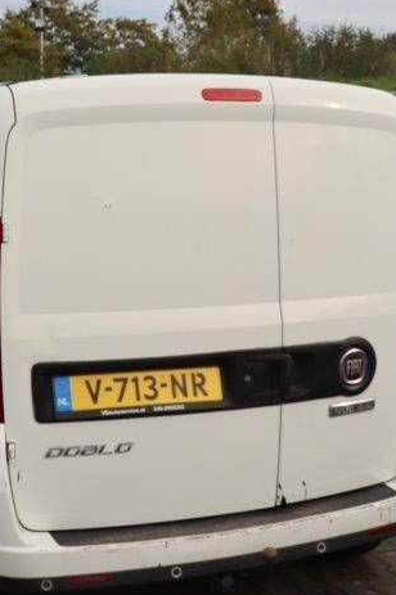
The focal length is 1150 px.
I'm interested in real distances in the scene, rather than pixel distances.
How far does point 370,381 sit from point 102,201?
4.07 ft

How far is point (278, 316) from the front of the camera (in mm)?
3986

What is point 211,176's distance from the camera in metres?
3.87

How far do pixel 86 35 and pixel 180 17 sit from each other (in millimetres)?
31057

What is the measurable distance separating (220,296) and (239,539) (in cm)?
84

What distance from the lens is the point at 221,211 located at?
12.7 ft

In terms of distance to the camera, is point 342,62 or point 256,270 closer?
point 256,270

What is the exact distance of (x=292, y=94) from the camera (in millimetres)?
4004

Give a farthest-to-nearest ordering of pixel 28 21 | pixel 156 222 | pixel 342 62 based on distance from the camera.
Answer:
pixel 28 21, pixel 342 62, pixel 156 222

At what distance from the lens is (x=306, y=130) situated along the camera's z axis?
4034 millimetres

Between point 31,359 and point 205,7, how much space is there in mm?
27455

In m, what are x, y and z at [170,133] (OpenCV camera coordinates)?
(-0.09, -0.54, 3.79)

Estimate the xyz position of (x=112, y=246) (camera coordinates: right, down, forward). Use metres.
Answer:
(-0.28, -0.17, 3.74)

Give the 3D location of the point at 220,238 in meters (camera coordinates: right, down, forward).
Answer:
(0.08, -0.20, 3.89)

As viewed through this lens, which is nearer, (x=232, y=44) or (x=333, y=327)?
(x=333, y=327)

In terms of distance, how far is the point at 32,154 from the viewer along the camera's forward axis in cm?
367

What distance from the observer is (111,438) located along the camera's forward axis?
379 centimetres

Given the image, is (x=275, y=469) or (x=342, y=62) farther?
(x=342, y=62)

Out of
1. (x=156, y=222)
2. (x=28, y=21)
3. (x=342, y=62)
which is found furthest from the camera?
(x=28, y=21)

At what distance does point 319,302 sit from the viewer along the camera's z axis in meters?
4.07

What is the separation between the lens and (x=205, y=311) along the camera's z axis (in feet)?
12.7

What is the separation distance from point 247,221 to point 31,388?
3.05 feet

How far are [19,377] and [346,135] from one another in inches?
57.2
